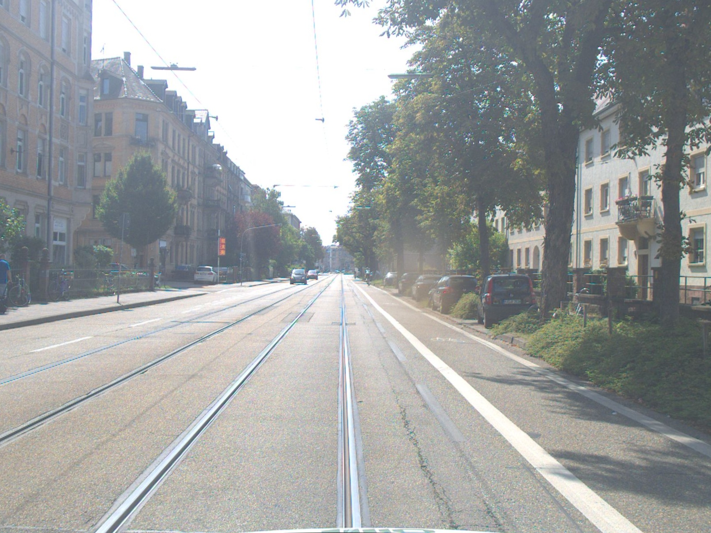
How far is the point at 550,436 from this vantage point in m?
7.02

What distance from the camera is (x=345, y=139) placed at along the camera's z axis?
5591 centimetres

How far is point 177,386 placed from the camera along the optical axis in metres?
9.41

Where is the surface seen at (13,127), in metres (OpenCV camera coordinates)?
(-17.55, -6.79, 36.45)

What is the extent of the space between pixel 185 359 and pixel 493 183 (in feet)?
47.3

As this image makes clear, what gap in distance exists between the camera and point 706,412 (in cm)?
798

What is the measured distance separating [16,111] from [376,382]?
33243 mm

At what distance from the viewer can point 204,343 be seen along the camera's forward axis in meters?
14.6

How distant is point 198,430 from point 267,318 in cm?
1511

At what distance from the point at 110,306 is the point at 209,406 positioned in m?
19.7

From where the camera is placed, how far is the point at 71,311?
22.9 meters

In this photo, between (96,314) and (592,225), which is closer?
(96,314)

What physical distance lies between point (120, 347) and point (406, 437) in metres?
8.83

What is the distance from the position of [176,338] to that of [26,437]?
8907 mm

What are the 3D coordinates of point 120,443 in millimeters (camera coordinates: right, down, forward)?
(-2084, 1497, 6331)

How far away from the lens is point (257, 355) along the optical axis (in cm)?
1294

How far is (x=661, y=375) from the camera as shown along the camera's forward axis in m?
9.41

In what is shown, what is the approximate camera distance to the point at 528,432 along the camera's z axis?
283 inches

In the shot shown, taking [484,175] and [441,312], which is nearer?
[484,175]

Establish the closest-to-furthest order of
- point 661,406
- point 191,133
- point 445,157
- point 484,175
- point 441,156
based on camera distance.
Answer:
1. point 661,406
2. point 484,175
3. point 445,157
4. point 441,156
5. point 191,133

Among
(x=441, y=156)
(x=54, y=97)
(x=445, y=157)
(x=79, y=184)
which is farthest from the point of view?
(x=79, y=184)

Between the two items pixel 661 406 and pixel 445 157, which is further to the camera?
pixel 445 157

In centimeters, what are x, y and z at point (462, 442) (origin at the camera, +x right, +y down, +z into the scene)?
(98, 154, 664)
